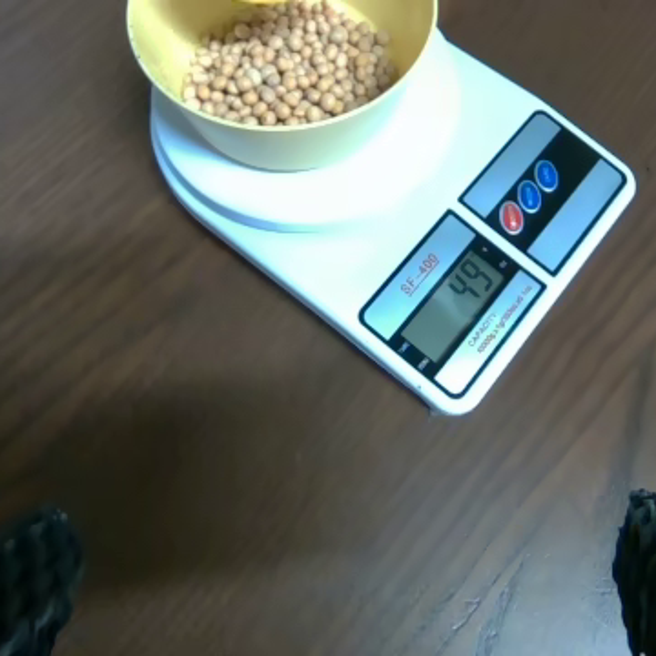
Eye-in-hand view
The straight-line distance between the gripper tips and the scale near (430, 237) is 18.4 cm.
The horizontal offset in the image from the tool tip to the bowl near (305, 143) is 1.7 cm to the left.
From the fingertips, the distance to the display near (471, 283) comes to 17.8 cm.
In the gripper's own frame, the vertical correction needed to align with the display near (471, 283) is 2.3 cm down.
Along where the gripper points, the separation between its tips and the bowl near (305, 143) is 15.7 cm.
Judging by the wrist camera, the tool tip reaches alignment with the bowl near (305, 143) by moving up.
